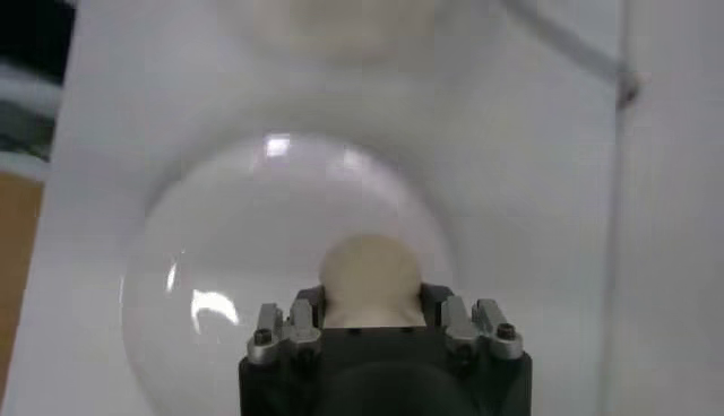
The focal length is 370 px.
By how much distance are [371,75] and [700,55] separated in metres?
0.397

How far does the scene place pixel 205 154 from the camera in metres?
0.378

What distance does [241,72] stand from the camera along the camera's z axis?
0.388 metres

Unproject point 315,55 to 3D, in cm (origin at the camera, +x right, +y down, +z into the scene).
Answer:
(-5.3, -16.9, 39.6)

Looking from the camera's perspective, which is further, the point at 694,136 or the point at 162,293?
the point at 694,136

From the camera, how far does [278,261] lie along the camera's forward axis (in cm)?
37.3

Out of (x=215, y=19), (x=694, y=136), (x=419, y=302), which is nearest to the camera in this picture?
(x=419, y=302)

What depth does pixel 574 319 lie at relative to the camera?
40.3cm

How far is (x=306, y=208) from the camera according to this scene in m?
0.376

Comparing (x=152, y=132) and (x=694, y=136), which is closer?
(x=152, y=132)

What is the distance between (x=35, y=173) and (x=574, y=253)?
1.139 meters

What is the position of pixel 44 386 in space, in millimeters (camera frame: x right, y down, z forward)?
(-300, 160, 346)

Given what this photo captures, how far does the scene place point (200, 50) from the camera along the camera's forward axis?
0.385 meters

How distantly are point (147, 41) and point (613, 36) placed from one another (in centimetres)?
51.8

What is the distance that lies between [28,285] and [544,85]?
56.9 cm

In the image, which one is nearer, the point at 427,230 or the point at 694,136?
the point at 427,230

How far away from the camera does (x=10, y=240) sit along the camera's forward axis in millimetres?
1048

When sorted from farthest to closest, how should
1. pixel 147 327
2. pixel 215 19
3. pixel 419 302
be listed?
pixel 215 19 > pixel 147 327 > pixel 419 302

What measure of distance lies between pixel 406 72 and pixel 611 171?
0.257 metres

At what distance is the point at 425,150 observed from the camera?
40.0cm

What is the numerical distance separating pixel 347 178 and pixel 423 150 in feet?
0.295

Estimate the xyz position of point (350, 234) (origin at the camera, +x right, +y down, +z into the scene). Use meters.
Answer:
(-0.015, 0.020, 0.379)

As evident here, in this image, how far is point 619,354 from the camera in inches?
15.95
